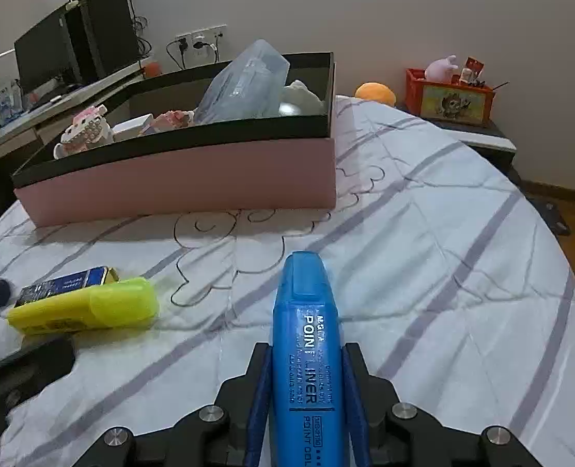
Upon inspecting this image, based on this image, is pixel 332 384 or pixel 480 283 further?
pixel 480 283

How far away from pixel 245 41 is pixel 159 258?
1.29m

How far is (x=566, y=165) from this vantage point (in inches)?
46.18

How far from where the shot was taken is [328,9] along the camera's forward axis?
1.03 metres

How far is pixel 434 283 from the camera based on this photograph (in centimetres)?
13.4

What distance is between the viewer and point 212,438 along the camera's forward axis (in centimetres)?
6.5

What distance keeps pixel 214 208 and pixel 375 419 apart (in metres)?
0.16

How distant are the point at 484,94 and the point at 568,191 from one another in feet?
3.00

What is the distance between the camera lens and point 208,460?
0.06 metres

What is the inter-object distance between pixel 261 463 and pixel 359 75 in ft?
4.48

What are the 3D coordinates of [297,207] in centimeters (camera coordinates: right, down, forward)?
(0.6, -1.6, 19.3)

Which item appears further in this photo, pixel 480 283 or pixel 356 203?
pixel 356 203

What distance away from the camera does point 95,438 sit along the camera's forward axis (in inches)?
3.70

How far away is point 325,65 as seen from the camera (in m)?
0.33

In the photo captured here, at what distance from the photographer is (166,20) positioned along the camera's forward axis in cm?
111.2

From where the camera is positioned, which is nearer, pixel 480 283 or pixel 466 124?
pixel 480 283

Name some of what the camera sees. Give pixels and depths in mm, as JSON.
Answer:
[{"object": "blue highlighter", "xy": [309, 375], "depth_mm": 97}, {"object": "striped bedsheet", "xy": [440, 240], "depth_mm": 155}]

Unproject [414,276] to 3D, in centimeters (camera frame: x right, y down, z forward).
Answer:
(5.9, 1.9, 13.9)
